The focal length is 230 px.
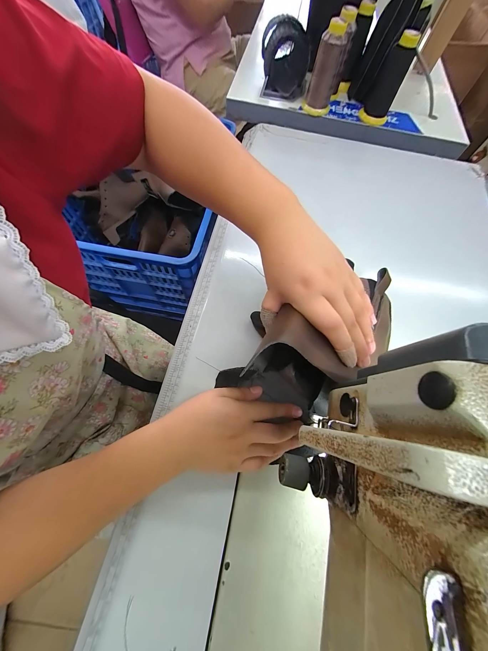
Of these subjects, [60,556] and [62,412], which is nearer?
[60,556]

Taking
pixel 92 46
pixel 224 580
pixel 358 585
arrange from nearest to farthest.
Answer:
1. pixel 358 585
2. pixel 92 46
3. pixel 224 580

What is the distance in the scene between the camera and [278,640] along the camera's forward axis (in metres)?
0.212

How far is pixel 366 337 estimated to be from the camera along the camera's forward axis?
21.3cm

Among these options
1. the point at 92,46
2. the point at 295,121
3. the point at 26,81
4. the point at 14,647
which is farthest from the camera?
the point at 14,647

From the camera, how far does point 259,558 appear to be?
0.761 ft

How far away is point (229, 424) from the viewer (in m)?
0.238

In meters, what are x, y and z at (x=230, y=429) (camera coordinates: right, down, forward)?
(-0.014, 0.109, 0.237)

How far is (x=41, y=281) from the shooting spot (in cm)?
19.5

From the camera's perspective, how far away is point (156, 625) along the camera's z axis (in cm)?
21.1

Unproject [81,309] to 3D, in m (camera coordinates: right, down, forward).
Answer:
(-0.177, -0.018, 0.246)

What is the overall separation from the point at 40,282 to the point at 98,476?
185 millimetres

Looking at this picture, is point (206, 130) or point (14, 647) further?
point (14, 647)

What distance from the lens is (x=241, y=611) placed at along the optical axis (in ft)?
0.711

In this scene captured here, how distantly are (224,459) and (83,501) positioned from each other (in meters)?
0.128

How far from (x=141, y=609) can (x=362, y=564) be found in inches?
9.42

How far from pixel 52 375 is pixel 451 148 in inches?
31.98

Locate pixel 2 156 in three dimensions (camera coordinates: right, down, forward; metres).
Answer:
(-0.168, -0.117, 0.156)

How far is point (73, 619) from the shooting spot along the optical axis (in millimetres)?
683

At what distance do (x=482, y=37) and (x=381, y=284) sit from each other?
178.1 centimetres

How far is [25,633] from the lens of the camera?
64.8 cm

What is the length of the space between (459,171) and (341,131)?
25.8 centimetres

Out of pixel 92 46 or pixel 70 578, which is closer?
pixel 92 46
